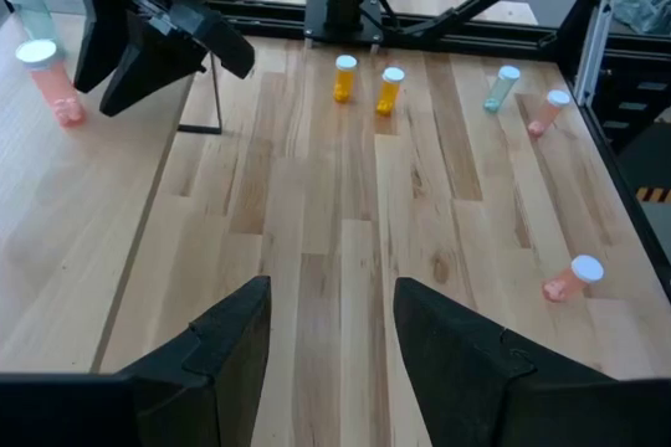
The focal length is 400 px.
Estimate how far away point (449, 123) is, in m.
0.57
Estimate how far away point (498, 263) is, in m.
0.45
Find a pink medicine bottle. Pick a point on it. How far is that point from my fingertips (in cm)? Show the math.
Where the fingertips would meet: at (340, 297), depth ≈ 11.0 cm
Pink medicine bottle: at (583, 272), depth ≈ 38.3 cm
Ahead = object depth - fingertip depth = 38.3 - 11.0 = 27.3 cm
Right of the fingertips ≈ 25.9 cm
Down from the fingertips ≈ 2.5 cm
Straight-line distance = sqrt(ahead^2 + right^2 + down^2) = sqrt(27.3^2 + 25.9^2 + 2.5^2) = 37.7 cm
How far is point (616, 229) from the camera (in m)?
0.49
